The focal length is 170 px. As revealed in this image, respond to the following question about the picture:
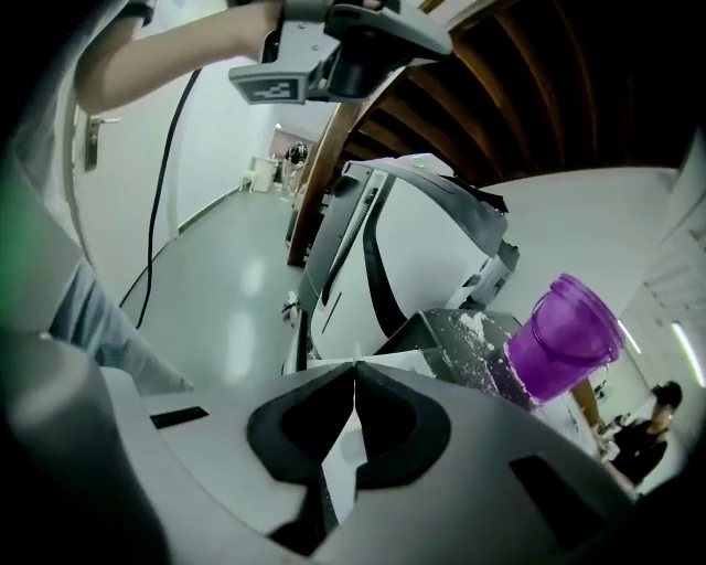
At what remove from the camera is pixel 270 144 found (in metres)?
2.892

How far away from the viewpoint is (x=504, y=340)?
0.253 m

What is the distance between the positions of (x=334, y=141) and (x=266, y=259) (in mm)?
1193

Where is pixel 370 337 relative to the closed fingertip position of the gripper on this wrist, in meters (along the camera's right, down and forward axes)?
(0.053, 0.139, 0.441)

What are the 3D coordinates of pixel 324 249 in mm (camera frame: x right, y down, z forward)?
(-141, -138, 727)

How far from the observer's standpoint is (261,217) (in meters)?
2.136

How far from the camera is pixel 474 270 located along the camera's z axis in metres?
0.461

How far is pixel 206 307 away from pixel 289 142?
3961 millimetres

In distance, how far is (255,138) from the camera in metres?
2.255

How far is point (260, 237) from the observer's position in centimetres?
174.4

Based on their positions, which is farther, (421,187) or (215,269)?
(215,269)

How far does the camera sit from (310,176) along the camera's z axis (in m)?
1.169

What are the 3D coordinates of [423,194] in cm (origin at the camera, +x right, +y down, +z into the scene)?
(17.2, -22.3, 38.6)

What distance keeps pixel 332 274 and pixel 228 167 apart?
2945 millimetres

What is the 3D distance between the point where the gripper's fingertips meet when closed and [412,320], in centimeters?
14.8

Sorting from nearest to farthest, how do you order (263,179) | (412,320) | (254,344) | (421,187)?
(412,320), (421,187), (254,344), (263,179)

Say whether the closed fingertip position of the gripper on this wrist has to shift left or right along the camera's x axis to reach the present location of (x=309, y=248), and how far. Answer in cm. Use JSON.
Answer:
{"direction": "left", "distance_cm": 44.0}

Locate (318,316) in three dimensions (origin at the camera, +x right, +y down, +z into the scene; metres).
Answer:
(-0.173, 0.161, 0.735)

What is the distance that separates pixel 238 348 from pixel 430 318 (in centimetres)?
102.7

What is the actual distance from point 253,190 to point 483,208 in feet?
13.488

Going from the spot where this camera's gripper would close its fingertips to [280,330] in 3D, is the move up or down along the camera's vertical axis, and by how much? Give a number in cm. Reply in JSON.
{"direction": "down", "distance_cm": 27.0}

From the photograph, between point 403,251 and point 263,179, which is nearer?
point 403,251

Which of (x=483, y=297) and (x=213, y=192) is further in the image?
(x=213, y=192)

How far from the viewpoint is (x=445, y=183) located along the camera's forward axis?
37.8 cm

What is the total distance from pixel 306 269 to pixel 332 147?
0.975 m

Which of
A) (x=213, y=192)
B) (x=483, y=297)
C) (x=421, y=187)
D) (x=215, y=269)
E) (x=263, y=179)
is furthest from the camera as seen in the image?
(x=263, y=179)

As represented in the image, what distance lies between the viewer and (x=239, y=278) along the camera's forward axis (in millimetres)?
1195
